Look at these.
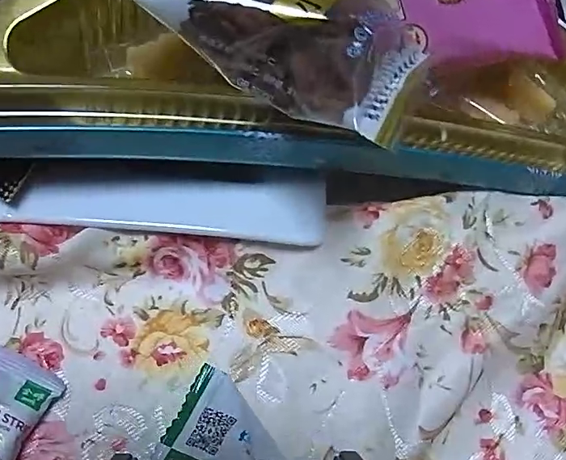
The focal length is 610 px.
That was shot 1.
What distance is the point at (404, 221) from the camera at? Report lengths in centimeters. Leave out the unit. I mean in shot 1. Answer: 19.5
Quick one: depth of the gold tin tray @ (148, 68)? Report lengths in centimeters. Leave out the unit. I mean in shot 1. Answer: 17.6
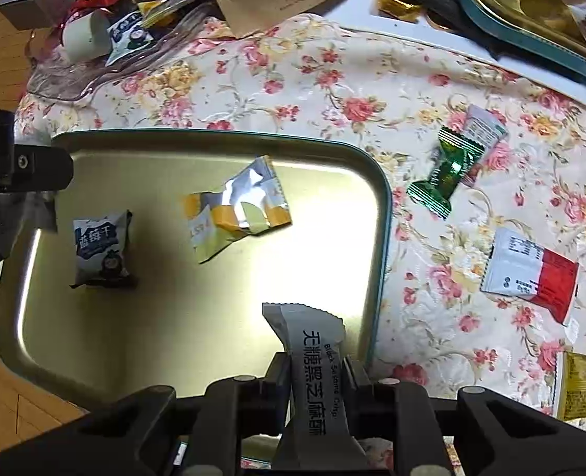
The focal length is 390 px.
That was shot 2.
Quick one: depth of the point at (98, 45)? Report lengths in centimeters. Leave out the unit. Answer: 30.2
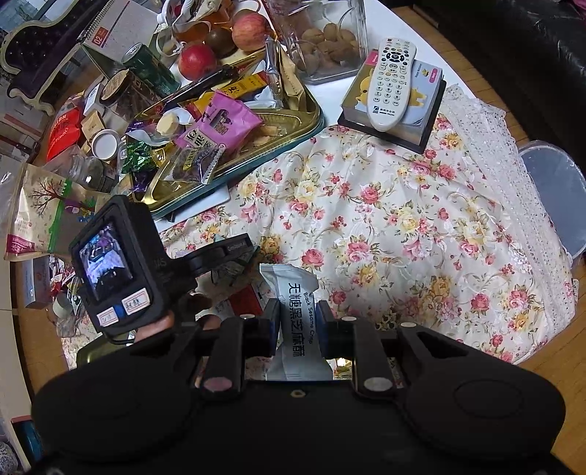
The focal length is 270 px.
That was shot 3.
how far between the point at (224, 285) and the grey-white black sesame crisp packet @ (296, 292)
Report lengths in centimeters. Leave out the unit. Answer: 24.4
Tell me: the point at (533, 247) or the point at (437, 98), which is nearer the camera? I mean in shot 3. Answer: point at (533, 247)
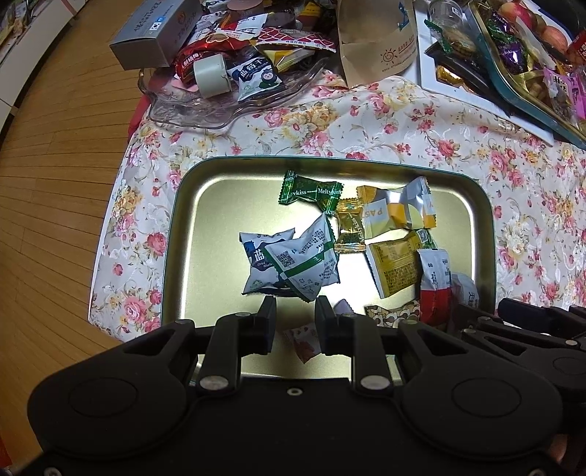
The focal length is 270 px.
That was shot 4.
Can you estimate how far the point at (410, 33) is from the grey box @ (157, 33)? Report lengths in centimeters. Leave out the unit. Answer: 29.6
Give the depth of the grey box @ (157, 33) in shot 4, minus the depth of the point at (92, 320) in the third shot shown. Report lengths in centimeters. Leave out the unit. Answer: 3.7
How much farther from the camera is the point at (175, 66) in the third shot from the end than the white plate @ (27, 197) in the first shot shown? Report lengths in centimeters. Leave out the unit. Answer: 10.7
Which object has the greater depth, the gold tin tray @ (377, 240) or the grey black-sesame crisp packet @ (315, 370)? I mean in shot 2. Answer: gold tin tray
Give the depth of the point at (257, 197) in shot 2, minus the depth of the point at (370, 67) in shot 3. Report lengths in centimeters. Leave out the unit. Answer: -7.0
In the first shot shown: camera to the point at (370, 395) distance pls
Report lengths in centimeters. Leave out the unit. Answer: 18.5
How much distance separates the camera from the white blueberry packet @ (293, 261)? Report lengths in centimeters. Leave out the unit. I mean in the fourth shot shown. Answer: 22.2
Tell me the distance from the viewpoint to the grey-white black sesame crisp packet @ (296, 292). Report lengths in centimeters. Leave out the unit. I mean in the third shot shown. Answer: 13.7
